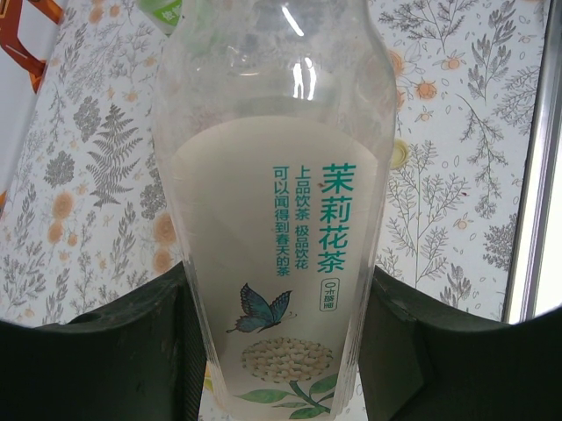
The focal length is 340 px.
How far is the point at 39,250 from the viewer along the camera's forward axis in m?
0.51

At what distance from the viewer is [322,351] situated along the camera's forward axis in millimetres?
103

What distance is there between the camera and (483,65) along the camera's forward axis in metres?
0.35

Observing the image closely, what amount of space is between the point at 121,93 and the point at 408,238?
451 millimetres

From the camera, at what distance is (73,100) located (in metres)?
0.55

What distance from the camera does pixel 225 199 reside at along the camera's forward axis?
7.4 cm

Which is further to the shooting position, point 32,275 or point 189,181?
point 32,275

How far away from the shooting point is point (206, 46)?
7.2 cm

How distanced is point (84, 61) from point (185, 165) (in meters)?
0.61

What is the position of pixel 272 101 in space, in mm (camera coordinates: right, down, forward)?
(-1, -21, 66)

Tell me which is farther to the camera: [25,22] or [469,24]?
[25,22]

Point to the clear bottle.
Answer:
[277, 202]

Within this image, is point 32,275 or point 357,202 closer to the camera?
point 357,202

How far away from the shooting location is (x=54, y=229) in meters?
0.51

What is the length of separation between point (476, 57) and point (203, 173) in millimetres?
389

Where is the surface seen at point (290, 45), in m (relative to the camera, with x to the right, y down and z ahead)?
(0.002, -0.033, 0.067)

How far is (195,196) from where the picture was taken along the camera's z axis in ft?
0.25

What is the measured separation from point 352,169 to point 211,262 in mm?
41
